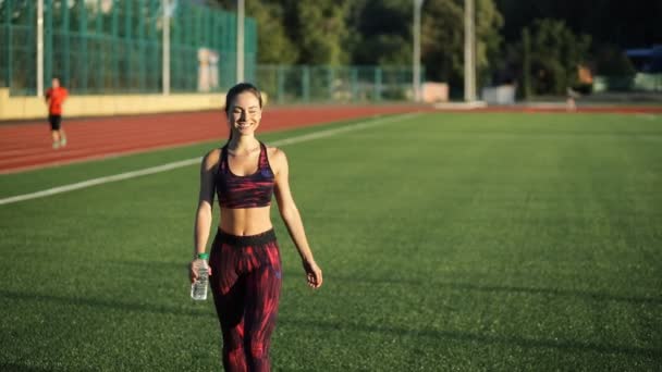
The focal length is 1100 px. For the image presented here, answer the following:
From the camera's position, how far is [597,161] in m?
23.0

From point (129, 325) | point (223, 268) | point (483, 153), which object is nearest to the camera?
point (223, 268)

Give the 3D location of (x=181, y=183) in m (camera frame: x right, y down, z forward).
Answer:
(-2.43, -0.04, 17.91)

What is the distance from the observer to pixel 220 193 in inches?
193

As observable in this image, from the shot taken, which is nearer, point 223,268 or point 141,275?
point 223,268

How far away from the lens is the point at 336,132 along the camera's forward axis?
36344mm

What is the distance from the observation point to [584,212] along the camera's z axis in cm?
1398

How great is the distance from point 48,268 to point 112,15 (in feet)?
140

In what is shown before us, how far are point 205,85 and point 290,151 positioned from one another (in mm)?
35991

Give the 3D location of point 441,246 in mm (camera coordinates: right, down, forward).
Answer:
(1105, 604, 11008)

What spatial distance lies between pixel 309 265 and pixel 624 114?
176ft

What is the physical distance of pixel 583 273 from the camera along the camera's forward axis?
373 inches

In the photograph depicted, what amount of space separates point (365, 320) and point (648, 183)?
38.9ft

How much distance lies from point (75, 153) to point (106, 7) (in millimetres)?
26991

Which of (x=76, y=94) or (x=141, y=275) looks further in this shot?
(x=76, y=94)

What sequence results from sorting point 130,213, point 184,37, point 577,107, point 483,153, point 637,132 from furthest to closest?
point 577,107, point 184,37, point 637,132, point 483,153, point 130,213

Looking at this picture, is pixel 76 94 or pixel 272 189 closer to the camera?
pixel 272 189

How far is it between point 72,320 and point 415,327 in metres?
2.31

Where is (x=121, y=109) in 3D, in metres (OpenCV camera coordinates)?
(-9.13, -3.34, 47.97)

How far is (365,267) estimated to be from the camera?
977 centimetres

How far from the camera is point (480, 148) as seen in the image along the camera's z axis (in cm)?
2758

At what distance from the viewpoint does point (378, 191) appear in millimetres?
16672

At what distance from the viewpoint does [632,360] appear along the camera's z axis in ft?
21.1
